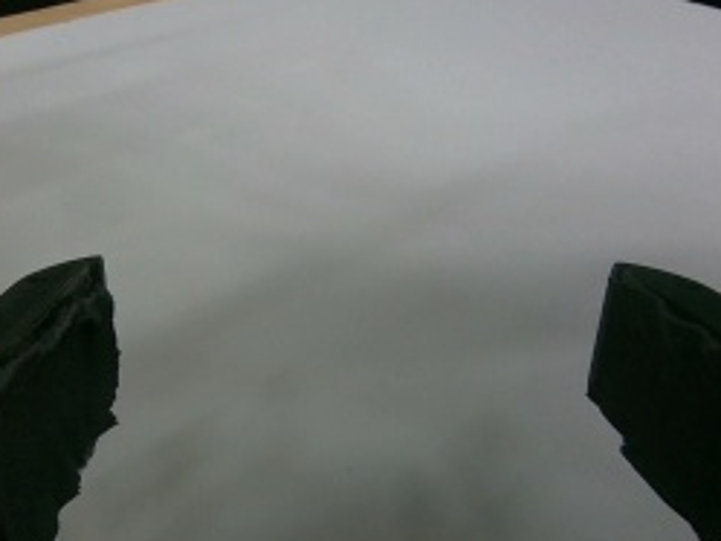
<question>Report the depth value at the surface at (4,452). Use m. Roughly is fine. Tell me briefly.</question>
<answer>The depth is 0.06m.</answer>
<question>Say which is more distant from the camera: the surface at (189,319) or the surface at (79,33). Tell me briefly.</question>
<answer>Looks like the surface at (79,33).</answer>
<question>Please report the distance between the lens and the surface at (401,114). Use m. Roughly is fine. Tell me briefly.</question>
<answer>Roughly 0.35m from the viewpoint.</answer>
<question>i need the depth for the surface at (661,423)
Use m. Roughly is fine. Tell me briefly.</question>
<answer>Roughly 0.09m from the viewpoint.</answer>
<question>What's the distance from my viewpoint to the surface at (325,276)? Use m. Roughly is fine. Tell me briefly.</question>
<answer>Roughly 0.25m from the viewpoint.</answer>
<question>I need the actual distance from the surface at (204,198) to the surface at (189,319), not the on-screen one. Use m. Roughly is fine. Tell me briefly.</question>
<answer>That's roughly 0.08m.</answer>
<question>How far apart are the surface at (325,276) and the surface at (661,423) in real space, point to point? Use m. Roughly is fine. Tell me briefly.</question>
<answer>0.17m or so.</answer>
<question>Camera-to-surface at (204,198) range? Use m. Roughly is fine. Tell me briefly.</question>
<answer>Close to 0.28m.</answer>
